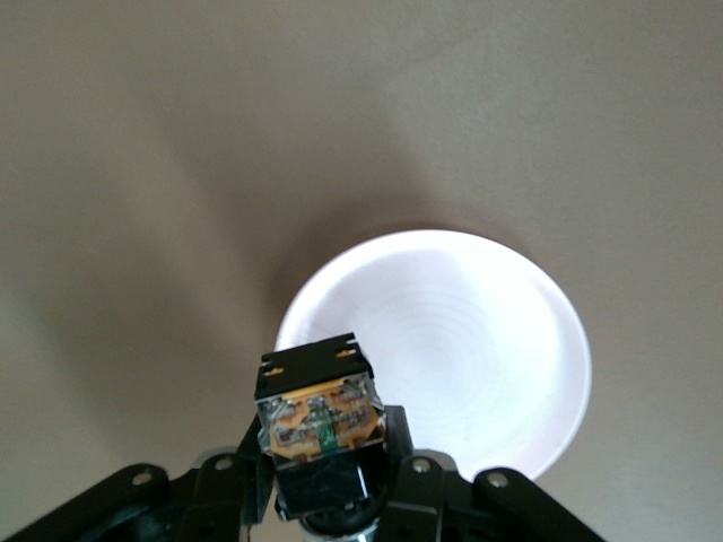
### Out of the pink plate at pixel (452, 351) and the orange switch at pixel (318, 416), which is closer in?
the orange switch

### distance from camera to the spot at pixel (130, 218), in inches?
around 10.5 in

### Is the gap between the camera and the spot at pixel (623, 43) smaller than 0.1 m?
nope

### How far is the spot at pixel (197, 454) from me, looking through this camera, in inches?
around 12.1 in

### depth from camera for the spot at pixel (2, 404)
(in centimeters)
around 31.0 cm

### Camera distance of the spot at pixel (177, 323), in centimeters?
around 28.2 cm

